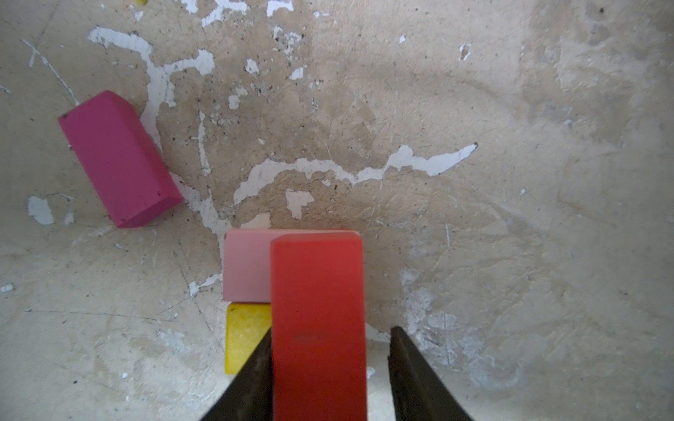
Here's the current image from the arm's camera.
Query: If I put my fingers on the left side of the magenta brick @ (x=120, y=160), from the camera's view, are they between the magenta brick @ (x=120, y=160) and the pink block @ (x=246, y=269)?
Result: no
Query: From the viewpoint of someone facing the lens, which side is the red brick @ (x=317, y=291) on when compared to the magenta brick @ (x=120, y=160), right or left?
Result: left
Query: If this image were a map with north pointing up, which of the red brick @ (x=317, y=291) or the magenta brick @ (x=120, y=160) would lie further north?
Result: the magenta brick
